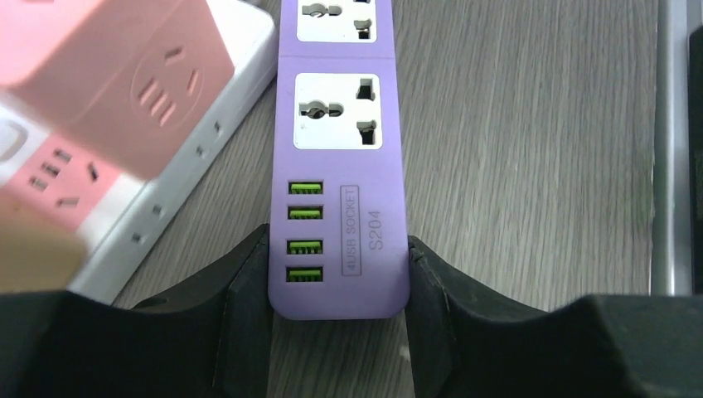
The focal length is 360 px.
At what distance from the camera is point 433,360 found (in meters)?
0.094

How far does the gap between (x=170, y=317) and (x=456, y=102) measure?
6.41 inches

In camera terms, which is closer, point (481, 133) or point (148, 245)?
point (148, 245)

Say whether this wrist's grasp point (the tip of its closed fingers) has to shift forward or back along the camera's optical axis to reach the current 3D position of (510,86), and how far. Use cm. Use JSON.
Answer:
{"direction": "forward", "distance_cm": 3.3}

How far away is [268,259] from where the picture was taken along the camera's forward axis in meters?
0.120

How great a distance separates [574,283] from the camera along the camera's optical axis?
15.4 cm

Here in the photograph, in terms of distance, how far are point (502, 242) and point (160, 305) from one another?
13.7 centimetres

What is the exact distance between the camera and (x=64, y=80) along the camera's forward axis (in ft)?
0.273

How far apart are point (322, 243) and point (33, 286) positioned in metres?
0.086

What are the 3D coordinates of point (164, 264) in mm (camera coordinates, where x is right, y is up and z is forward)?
(-79, -27, 151)

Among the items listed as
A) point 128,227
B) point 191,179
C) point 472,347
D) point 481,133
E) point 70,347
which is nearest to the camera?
point 70,347

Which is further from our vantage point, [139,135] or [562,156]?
[562,156]

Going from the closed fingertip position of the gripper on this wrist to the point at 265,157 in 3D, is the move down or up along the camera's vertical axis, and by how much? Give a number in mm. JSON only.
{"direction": "up", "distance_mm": 38}

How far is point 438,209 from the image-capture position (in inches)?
6.37

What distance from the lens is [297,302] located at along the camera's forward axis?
119mm

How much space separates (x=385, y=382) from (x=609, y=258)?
113mm

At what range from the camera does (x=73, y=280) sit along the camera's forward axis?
120mm

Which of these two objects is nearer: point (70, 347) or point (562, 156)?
point (70, 347)

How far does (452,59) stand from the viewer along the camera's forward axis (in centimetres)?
18.7

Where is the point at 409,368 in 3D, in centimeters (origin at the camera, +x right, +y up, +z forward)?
(2.3, -6.7, 14.2)

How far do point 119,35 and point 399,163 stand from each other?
0.092m

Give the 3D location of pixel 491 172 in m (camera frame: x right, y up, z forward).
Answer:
(0.066, 0.013, 0.168)

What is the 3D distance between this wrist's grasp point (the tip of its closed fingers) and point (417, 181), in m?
0.046

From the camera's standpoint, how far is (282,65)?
5.62 inches

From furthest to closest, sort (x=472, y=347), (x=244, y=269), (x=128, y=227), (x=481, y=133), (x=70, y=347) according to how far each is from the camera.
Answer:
(x=481, y=133), (x=128, y=227), (x=244, y=269), (x=472, y=347), (x=70, y=347)

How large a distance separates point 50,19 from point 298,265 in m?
0.090

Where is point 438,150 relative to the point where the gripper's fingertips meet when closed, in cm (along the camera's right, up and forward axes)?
(4.5, 4.2, 2.1)
